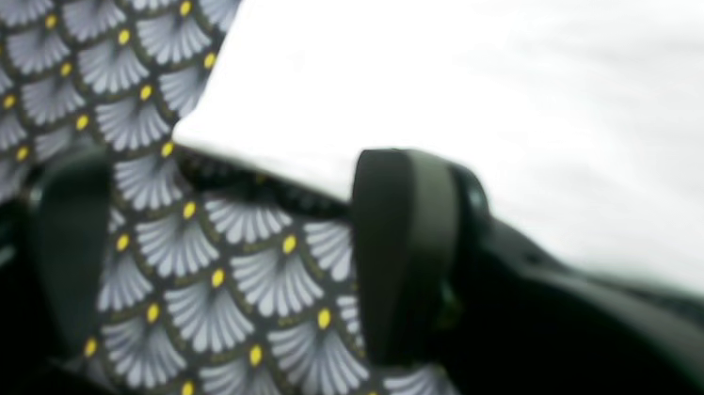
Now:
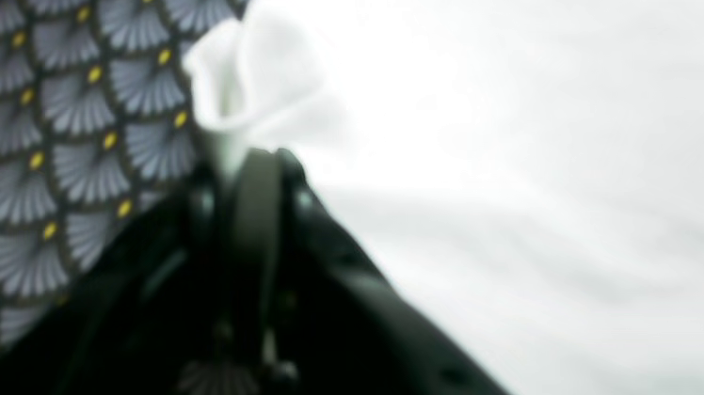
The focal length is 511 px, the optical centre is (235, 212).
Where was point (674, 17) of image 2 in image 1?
out of view
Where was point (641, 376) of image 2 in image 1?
out of view
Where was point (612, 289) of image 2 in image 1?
out of view
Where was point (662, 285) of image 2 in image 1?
out of view
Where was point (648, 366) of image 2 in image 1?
out of view
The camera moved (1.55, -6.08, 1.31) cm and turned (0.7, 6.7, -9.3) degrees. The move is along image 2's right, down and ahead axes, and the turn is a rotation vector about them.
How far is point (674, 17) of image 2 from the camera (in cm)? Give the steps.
In image 1: out of view, so can't triangulate
Depth by eye ≈ 19.0 cm
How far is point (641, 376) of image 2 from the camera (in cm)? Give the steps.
In image 1: out of view, so can't triangulate
Depth by eye ≈ 16.5 cm
